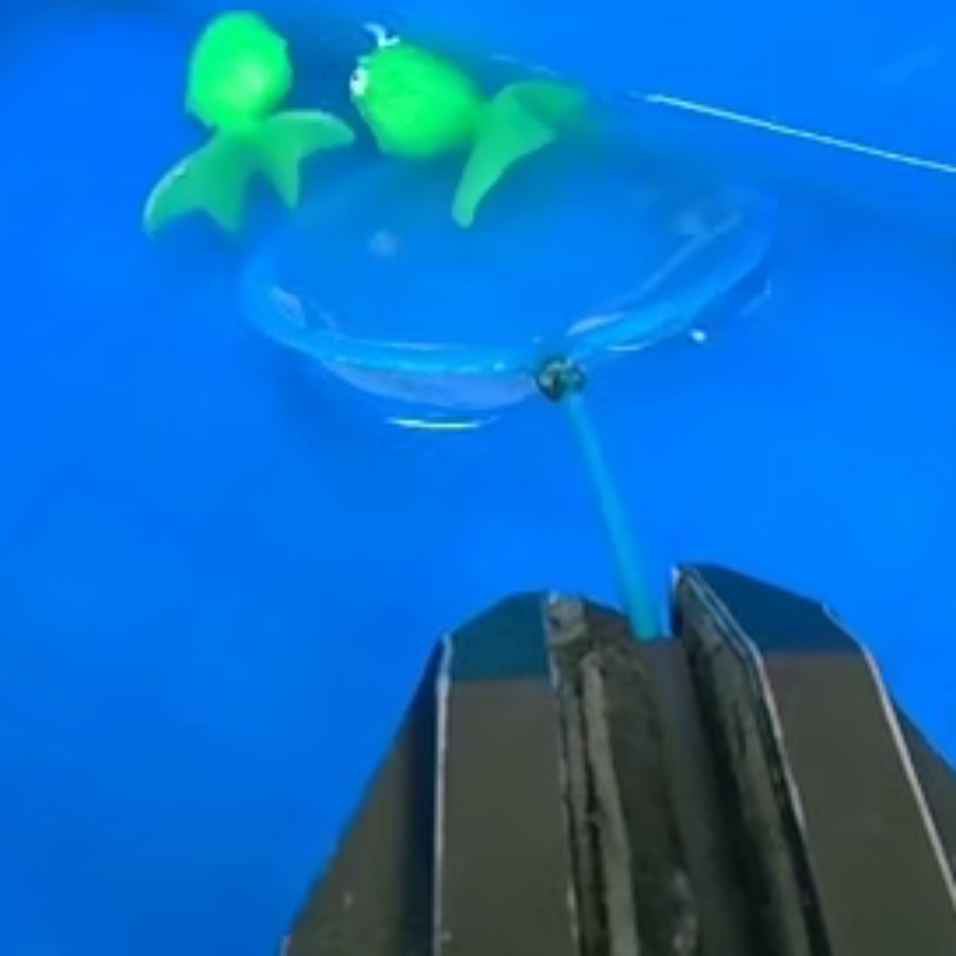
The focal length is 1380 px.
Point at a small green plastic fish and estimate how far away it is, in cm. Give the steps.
Location: (239, 64)
Endpoints: (145, 220), (288, 77)
Size in pixels = sqrt((288 - 145)^2 + (220 - 77)^2) = 202 px
True size: about 3.2 cm
Depth = focal length * true size / size in pixels = 1380 * 3.2 / 202 = 21.9 cm
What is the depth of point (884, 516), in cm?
16.6
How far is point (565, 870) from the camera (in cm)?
6.2
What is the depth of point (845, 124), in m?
0.176
